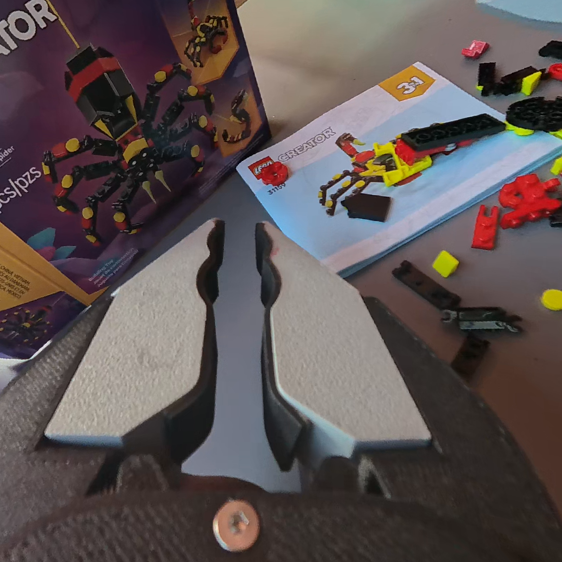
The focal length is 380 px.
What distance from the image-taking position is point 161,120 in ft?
0.583

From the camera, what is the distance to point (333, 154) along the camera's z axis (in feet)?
0.743

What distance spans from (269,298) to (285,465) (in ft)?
0.257

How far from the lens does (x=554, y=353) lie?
0.517 ft

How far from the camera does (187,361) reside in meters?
0.077

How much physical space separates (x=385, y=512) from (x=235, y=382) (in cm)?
12.7

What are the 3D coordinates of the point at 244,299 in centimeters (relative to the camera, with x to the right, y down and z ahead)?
(-2.0, 0.9, 19.5)

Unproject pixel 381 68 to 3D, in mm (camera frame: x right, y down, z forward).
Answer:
(65, -143, 256)

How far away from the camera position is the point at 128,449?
2.46 inches

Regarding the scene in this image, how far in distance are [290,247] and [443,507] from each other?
2.85 inches

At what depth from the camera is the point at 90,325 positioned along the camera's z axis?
8.2 centimetres

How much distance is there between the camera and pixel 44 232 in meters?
0.166

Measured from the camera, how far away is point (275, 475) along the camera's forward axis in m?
0.155

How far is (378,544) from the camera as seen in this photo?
0.170 ft

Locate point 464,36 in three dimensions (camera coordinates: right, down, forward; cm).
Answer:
(11.7, -16.0, 25.3)
